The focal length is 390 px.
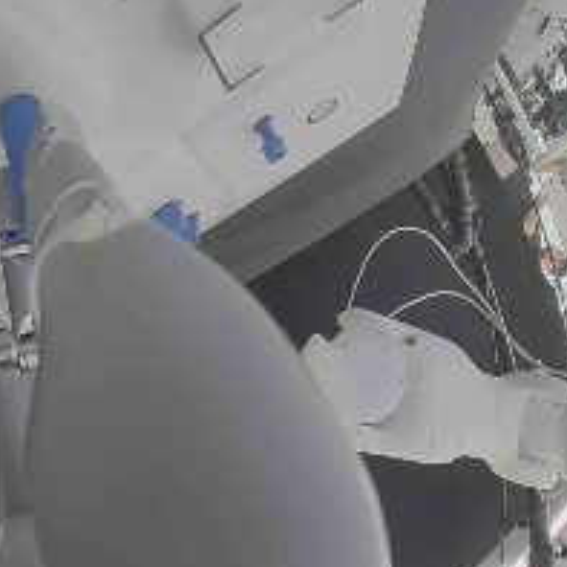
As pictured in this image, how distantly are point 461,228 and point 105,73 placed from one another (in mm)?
842

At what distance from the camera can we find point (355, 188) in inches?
22.20

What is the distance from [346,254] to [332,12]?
742mm

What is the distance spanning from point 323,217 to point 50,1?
547 mm

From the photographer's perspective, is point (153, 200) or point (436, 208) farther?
point (436, 208)

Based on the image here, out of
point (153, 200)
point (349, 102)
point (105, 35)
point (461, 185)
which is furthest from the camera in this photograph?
point (461, 185)

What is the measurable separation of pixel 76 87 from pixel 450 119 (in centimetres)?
53.1

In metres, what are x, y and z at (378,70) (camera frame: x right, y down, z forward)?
(0.075, -0.117, 0.270)

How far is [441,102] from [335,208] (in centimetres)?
22.0

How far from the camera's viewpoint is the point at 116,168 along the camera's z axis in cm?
19.3

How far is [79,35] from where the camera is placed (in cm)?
11.1

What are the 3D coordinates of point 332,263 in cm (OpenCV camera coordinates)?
(10.8, -3.4, 87.7)

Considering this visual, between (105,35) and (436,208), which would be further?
(436,208)

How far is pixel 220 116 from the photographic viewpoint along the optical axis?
0.673 feet

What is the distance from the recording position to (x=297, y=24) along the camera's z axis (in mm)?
147

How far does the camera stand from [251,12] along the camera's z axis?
0.128 meters

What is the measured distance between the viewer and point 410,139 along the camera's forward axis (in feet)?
1.632

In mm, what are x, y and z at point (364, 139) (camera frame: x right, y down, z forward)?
(87, -113, 398)

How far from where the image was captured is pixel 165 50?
0.143 metres

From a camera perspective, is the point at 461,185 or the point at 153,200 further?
the point at 461,185

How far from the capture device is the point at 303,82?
22.0 cm

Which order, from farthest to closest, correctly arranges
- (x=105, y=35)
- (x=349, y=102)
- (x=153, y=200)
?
(x=349, y=102) → (x=153, y=200) → (x=105, y=35)

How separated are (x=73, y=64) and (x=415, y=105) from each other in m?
0.360
